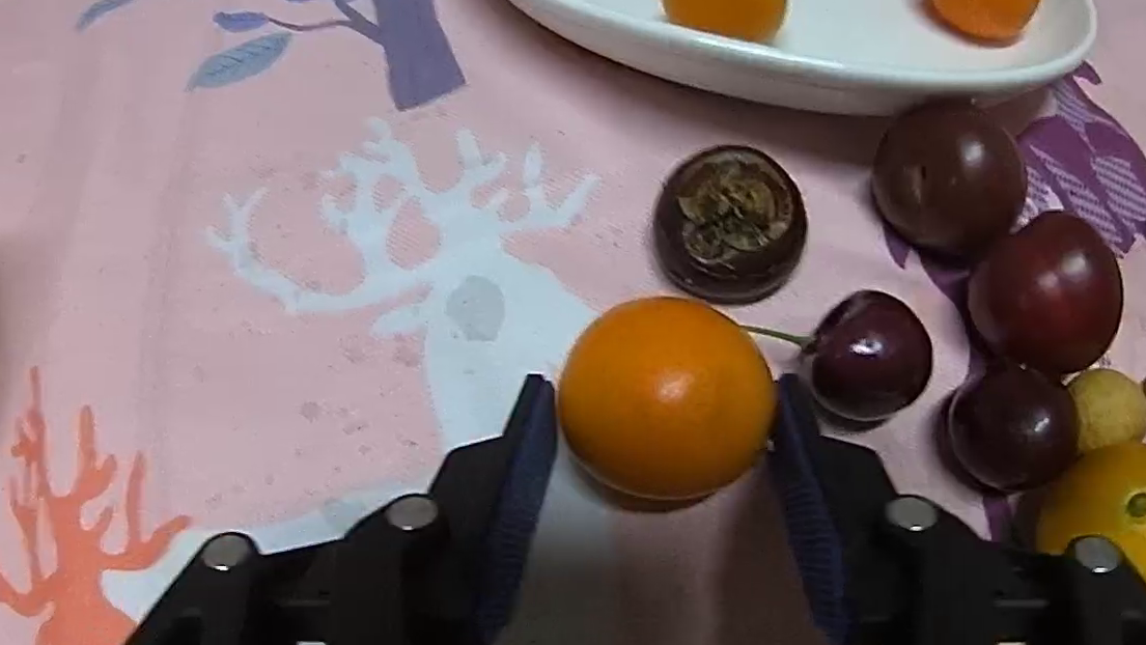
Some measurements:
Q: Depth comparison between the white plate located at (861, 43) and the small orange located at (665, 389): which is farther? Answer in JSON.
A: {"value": "white plate"}
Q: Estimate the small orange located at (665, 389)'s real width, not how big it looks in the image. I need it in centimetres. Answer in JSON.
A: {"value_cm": 4}
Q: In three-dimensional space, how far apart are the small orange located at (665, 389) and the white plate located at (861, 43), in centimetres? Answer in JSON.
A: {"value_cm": 16}
